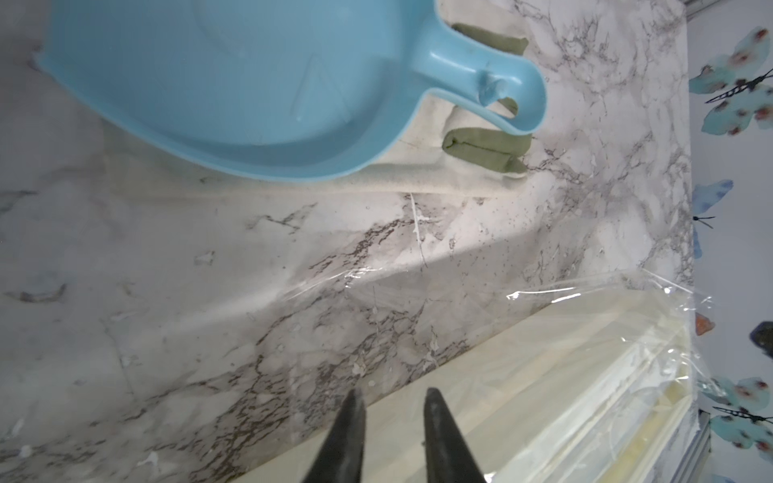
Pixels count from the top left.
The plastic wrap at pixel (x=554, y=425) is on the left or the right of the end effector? right
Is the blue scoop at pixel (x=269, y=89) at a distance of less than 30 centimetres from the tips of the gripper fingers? Yes.
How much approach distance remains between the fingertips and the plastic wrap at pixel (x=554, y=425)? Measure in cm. 1.4
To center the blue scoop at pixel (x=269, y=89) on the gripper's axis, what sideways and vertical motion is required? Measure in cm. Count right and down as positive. (-5.3, -9.2)
